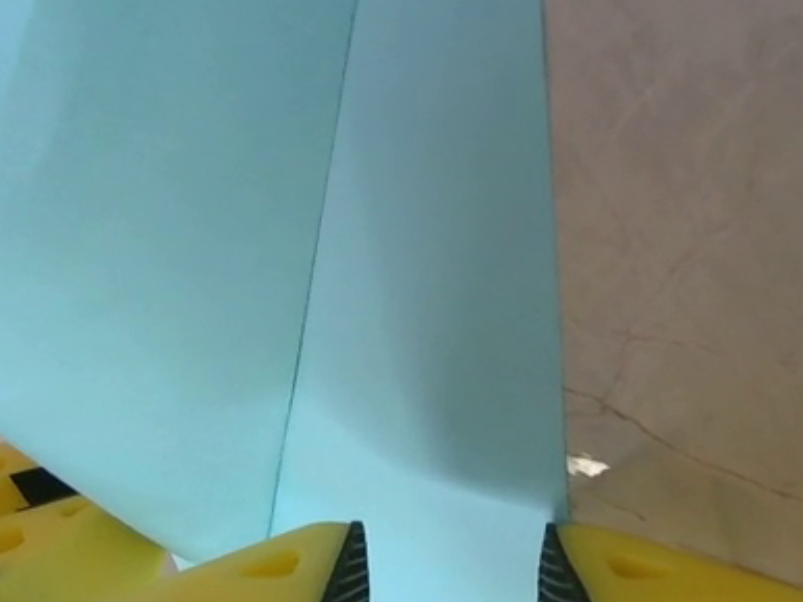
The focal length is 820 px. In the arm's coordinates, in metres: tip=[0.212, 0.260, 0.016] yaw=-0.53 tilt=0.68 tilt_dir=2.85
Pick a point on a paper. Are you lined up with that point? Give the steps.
Paper: at (250, 333)
Going straight down, the gripper lands at: (490, 520)
Gap right in the image ~ -0.040 m
Gap up in the image ~ 0.010 m
Image right, in the arm's axes = (cos(yaw), sin(yaw)) = (cos(-0.53), sin(-0.53)) = (0.863, -0.506)
Image up, in the arm's axes = (-sin(yaw), cos(yaw)) = (0.506, 0.863)
Move = gap right * image right + gap up * image up = -0.040 * (0.863, -0.506) + 0.010 * (0.506, 0.863) = (-0.029, 0.029) m
New position = tip + move = (0.212, 0.260) + (-0.029, 0.029) = (0.183, 0.289) m
Length of the move = sqrt((-0.029)**2 + 0.029**2) = 0.041 m
Lined up (within 0.02 m)? 0.041 >= 0.02, so no
